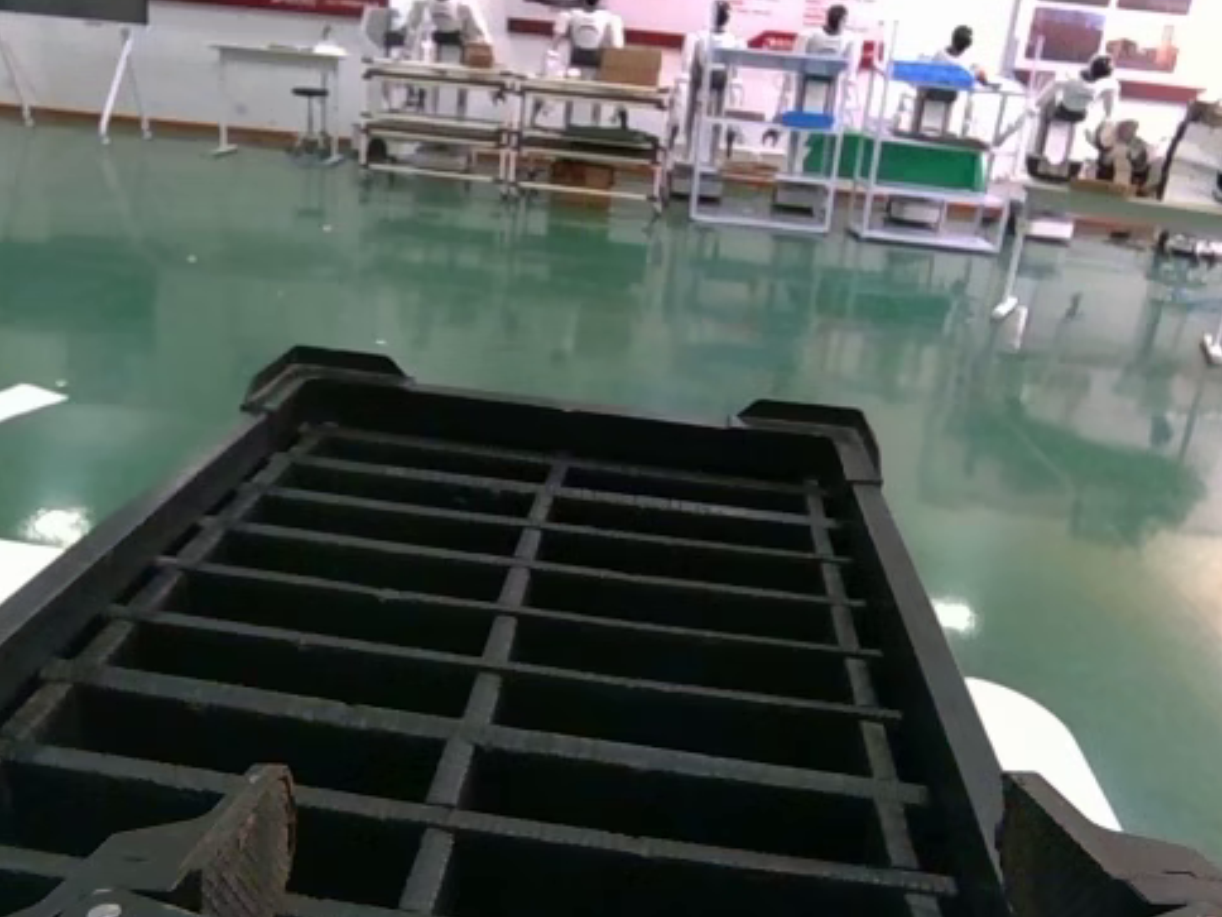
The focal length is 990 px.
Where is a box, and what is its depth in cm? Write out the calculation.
Location: (634, 66)
Edge pixels: (601, 61), (661, 68)
Size in pixels = sqrt((661 - 601)^2 + (68 - 61)^2) = 60 px
Real size: about 38.2 cm
Depth = focal length * real size / size in pixels = 990 * 38.2 / 60 = 630.3 cm
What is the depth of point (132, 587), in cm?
39.5
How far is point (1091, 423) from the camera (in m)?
3.36
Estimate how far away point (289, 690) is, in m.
0.37
